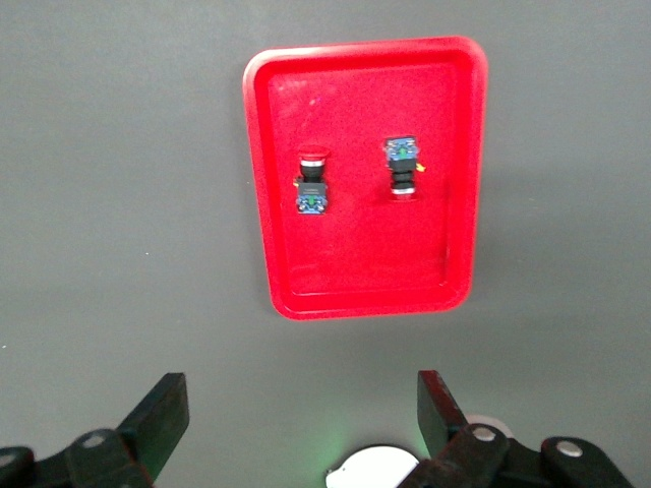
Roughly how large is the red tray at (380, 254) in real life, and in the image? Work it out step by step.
Real size ≈ 33.2 cm
Opposite edges: (363, 43), (380, 314)
Size in pixels = √((380 - 363)² + (314 - 43)²) = 272 px
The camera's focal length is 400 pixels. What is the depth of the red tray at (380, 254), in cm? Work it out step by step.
Distance from the camera = focal length · real size / size in pixels = 400 · 33.2 / 272 = 48.8 cm
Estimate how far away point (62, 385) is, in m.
0.604
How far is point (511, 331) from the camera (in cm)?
57.7
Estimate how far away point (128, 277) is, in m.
0.537
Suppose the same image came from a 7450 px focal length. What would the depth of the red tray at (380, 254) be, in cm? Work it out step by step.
Distance from the camera = focal length · real size / size in pixels = 7450 · 33.2 / 272 = 909.3 cm
